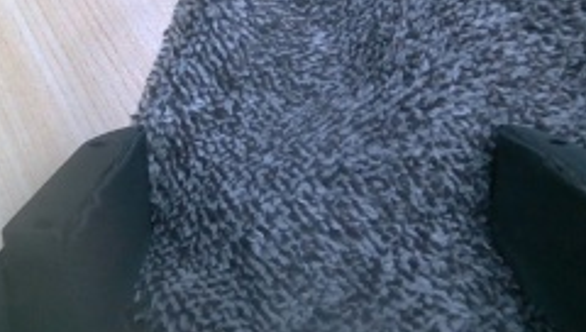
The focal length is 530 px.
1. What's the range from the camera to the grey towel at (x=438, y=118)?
3.6 in or so.
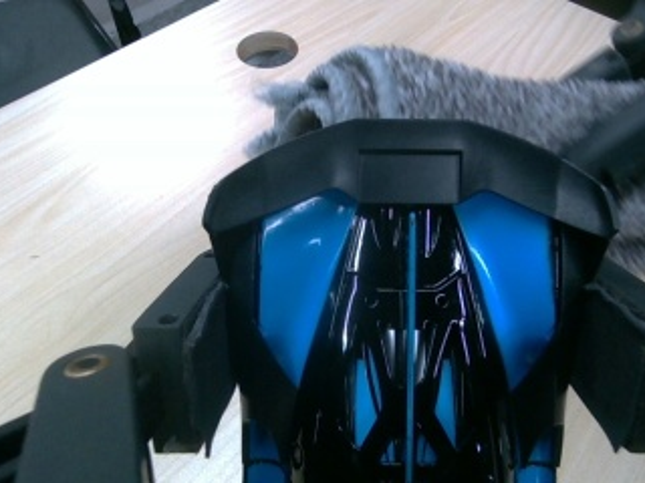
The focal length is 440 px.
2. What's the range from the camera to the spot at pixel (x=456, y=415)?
2.8 in or so.
